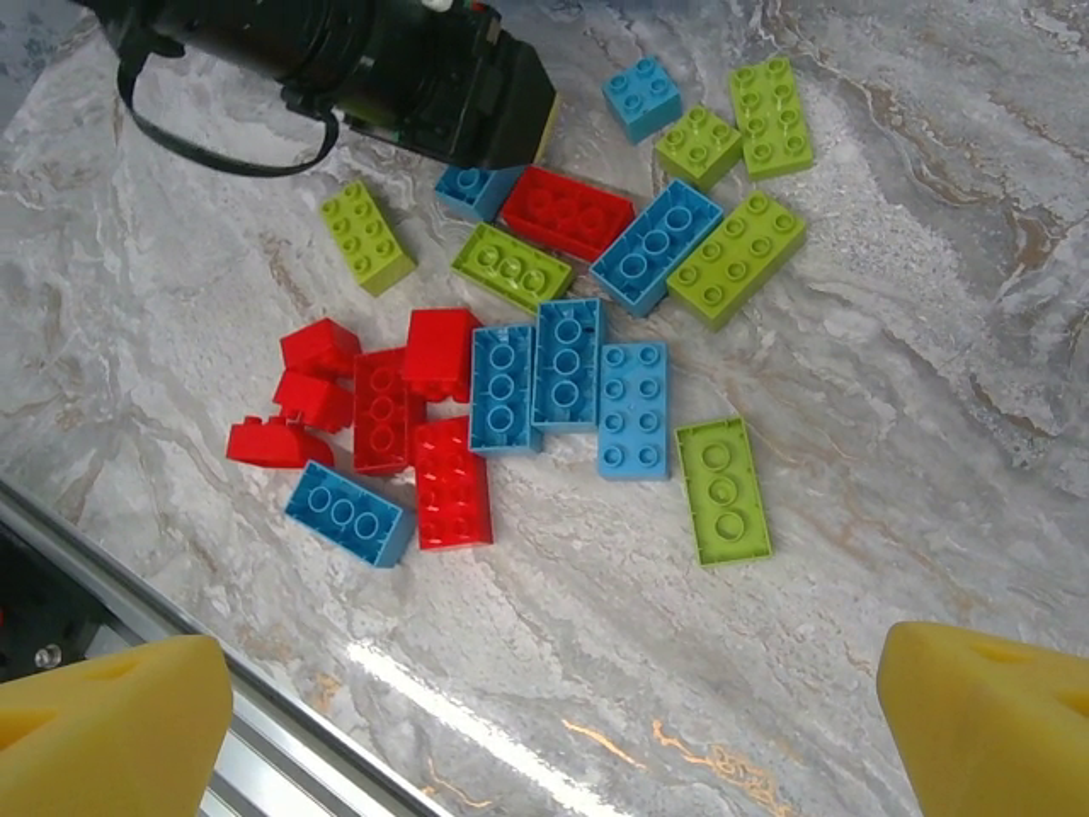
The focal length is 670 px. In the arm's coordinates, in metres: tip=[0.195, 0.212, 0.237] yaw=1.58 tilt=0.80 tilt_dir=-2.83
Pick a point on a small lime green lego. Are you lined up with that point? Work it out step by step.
Small lime green lego: pixel (376, 259)
Spot straight below the gripper: (699, 635)
Error right in the picture ~ -0.159 m
Error up in the picture ~ 0.204 m
Picture right, in the arm's axes = (cos(yaw), sin(yaw)) = (cos(1.58), sin(1.58)) = (-0.009, 1.000)
Picture up, in the arm's axes = (-sin(yaw), cos(yaw)) = (-1.000, -0.009)
Move = error right * picture right + error up * picture up = -0.159 * (-0.009, 1.000) + 0.204 * (-1.000, -0.009) = (-0.203, -0.161) m
Goal = tip + move = (0.195, 0.212) + (-0.203, -0.161) = (-0.008, 0.051) m
Length of the move = sqrt((-0.203)**2 + (-0.161)**2) = 0.259 m
Lined up (within 0.02 m)? 0.259 >= 0.02, so no
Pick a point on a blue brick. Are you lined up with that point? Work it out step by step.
Blue brick: pixel (337, 509)
Spot straight below the gripper: (699, 635)
Error right in the picture ~ -0.174 m
Error up in the picture ~ 0.064 m
Picture right, in the arm's axes = (cos(yaw), sin(yaw)) = (cos(1.58), sin(1.58)) = (-0.009, 1.000)
Picture up, in the arm's axes = (-sin(yaw), cos(yaw)) = (-1.000, -0.009)
Move = error right * picture right + error up * picture up = -0.174 * (-0.009, 1.000) + 0.064 * (-1.000, -0.009) = (-0.062, -0.175) m
Goal = tip + move = (0.195, 0.212) + (-0.062, -0.175) = (0.133, 0.037) m
Length of the move = sqrt((-0.062)**2 + (-0.175)**2) = 0.186 m
Lined up (within 0.02 m)? 0.186 >= 0.02, so no
